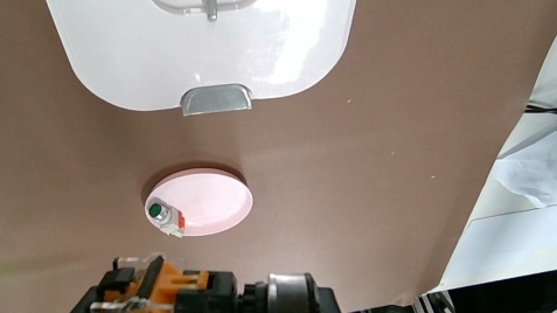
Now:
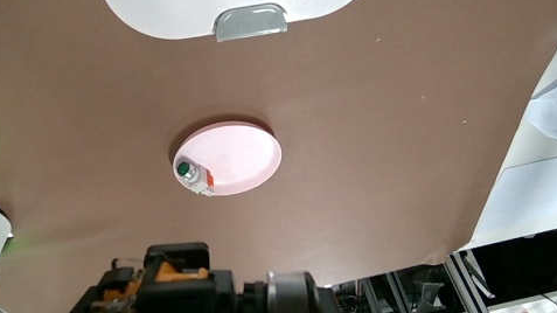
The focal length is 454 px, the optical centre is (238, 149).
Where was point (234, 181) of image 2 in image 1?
[205, 223]
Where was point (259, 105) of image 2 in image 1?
[232, 154]
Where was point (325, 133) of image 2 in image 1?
[296, 182]
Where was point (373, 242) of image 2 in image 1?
[343, 282]
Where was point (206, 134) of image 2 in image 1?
[178, 180]
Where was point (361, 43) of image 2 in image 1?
[332, 103]
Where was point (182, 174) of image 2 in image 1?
[154, 216]
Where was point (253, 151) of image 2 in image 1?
[225, 196]
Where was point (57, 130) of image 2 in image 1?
[31, 169]
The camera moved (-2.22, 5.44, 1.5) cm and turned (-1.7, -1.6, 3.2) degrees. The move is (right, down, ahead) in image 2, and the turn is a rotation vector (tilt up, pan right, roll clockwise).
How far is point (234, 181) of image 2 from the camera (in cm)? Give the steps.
In image 1: (205, 223)
Lens distortion: small
Without the rotation = (205, 223) rotated by (1.7, 1.6, -3.2) degrees = (222, 210)
Disparity in y = 210 - 181 = 29 px
Pixels from centre = 210 - 149 = 61 px
Depth = (focal length × move down - pixels from centre × move ahead) / disparity = (454 × 5.44 - 61 × 1.5) / 29 = (2469.76 - 91.5) / 29 = 2378.26 / 29 = 82.0 cm
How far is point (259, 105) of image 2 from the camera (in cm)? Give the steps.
In image 1: (232, 154)
Lens distortion: small
Without the rotation = (232, 154) rotated by (1.7, 1.6, -3.2) degrees = (245, 141)
Disparity in y = 141 - 105 = 36 px
Pixels from centre = 141 - 149 = -8 px
Depth = (focal length × move down - pixels from centre × move ahead) / disparity = (454 × 5.44 - (-8) × 1.5) / 36 = (2469.76 - (-12)) / 36 = 2481.76 / 36 = 68.9 cm
